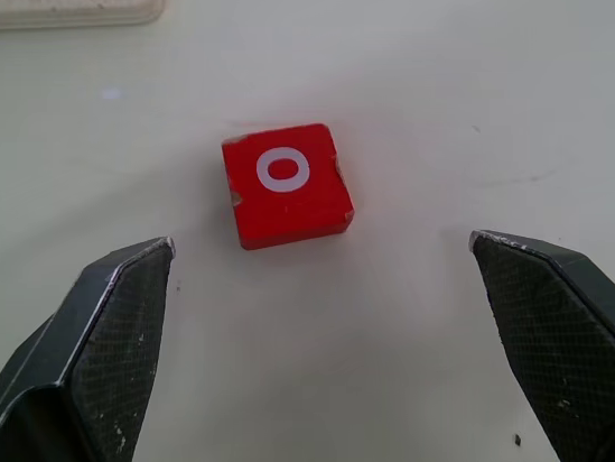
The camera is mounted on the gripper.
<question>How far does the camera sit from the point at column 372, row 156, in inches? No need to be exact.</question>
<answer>Roughly 5 inches</answer>
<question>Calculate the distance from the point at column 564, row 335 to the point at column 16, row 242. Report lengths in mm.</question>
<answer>Roughly 128 millimeters</answer>
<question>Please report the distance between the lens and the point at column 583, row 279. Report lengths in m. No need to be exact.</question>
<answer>Roughly 0.07 meters</answer>
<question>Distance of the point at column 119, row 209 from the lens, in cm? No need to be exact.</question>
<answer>Roughly 12 centimeters</answer>
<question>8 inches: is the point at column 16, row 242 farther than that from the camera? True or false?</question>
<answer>False</answer>
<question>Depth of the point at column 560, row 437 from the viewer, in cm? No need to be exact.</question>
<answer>Roughly 7 centimeters</answer>
